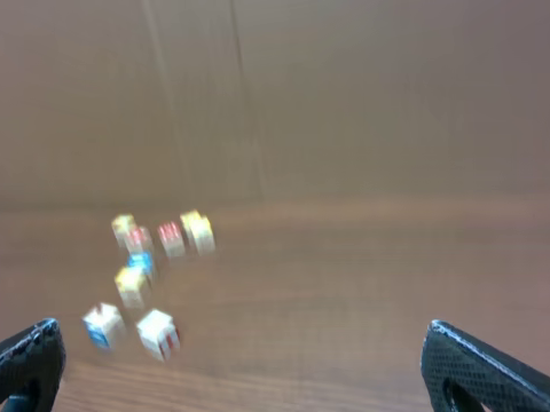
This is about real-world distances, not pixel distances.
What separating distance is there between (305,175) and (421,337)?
343 mm

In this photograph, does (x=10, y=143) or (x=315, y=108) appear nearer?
(x=315, y=108)

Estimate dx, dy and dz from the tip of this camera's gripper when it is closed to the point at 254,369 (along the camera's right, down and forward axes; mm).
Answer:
(-11, 127, 273)

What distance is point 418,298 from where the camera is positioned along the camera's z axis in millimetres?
431

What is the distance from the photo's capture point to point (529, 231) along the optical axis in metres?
0.52

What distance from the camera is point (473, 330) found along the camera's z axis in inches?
15.10

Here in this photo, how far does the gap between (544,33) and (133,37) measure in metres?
0.59

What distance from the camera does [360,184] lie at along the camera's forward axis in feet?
2.13

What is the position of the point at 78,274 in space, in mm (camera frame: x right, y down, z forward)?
(-308, 107, 555)

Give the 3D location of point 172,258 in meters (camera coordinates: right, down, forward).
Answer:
(-0.159, 0.081, 0.564)

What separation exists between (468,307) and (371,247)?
145mm

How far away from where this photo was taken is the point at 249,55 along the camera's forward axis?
0.58 metres

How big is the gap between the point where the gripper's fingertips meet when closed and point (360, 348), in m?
0.32

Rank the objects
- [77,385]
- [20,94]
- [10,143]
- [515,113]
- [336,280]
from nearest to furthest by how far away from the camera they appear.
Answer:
1. [77,385]
2. [336,280]
3. [515,113]
4. [20,94]
5. [10,143]

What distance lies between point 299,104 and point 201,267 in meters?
0.30

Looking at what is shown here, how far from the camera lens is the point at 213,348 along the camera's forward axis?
0.40 meters

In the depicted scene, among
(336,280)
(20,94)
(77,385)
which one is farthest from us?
(20,94)

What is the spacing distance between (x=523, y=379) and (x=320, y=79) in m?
0.56

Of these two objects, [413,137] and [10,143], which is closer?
[413,137]

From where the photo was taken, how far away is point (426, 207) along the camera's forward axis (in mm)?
604

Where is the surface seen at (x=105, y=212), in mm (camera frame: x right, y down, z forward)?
(-357, 13, 754)

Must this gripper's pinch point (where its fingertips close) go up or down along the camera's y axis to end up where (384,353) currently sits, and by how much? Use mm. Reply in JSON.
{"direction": "down", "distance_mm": 108}

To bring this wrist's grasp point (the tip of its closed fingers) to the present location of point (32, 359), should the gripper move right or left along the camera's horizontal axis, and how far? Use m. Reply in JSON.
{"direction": "left", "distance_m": 0.044}

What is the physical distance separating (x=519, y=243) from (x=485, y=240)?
1.46 inches

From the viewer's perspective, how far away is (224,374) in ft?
1.20

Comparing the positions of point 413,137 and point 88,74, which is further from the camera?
point 88,74

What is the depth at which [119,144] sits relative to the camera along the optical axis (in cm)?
69.5
